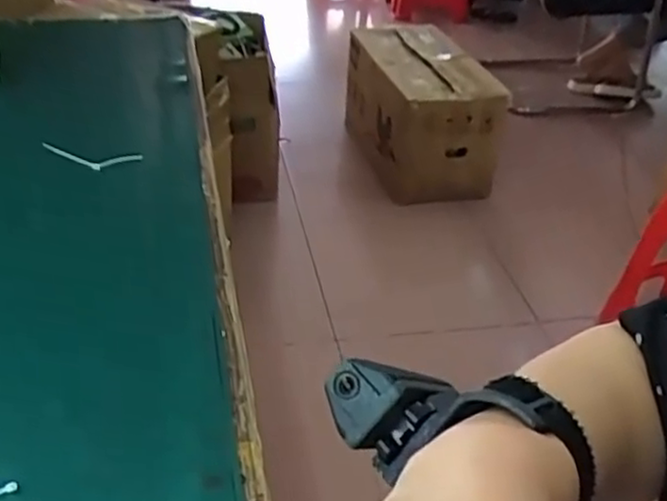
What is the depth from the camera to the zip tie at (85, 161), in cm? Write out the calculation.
Edge pixels: (42, 146), (143, 158)
Physical size parallel to the image plane ~ 9.0 cm
Apparent size = sqrt((143 - 42)**2 + (158 - 146)**2) = 102 px
Focal length ~ 710 px
Distance from the camera = focal length * physical size / apparent size = 710 * 9.0 / 102 = 62.6 cm
